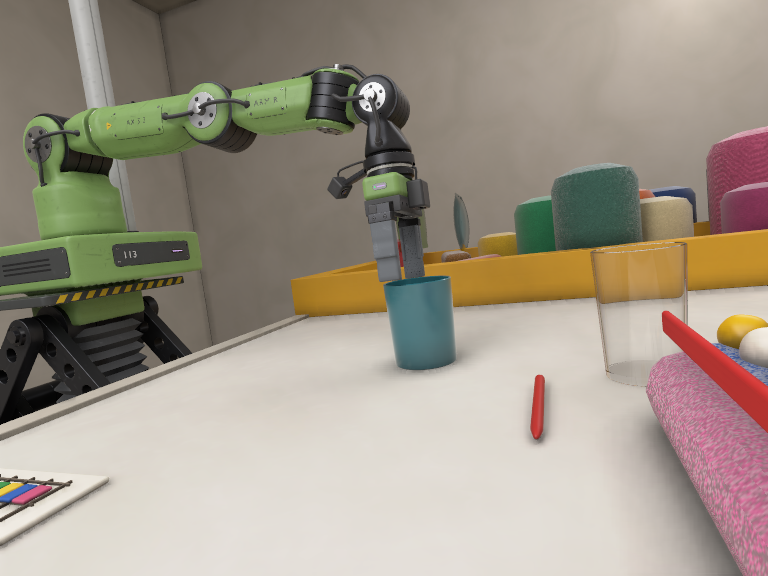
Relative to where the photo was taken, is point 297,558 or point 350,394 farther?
point 350,394

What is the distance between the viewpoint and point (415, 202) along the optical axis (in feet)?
1.981

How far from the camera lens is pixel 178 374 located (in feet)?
2.415

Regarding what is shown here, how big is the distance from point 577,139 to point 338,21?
1438 millimetres

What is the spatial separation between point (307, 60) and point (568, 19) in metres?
1.385

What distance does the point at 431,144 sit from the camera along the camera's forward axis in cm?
249.6

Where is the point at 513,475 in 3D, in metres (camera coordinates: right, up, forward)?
(0.087, -0.127, 0.316)

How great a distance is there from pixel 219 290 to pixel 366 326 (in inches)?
93.41

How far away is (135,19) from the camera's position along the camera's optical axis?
2.775 meters

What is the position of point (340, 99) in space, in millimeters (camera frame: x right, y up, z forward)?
(-57, 245, 609)

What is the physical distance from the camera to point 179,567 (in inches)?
10.34

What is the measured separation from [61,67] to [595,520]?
2.946 m

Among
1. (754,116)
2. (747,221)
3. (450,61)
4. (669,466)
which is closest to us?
(669,466)

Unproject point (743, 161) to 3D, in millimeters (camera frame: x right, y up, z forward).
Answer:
(923, 325, 1201)

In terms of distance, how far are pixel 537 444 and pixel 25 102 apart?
105.82 inches

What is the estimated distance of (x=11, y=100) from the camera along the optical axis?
6.843ft

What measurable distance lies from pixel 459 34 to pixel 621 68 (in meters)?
0.794

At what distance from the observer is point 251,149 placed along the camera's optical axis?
2861mm

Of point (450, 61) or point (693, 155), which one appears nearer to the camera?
point (693, 155)

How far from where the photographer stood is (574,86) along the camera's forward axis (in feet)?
7.330

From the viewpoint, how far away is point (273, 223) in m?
2.880

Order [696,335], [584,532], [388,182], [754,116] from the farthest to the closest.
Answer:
[754,116] → [388,182] → [696,335] → [584,532]

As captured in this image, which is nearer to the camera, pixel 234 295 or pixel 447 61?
pixel 447 61
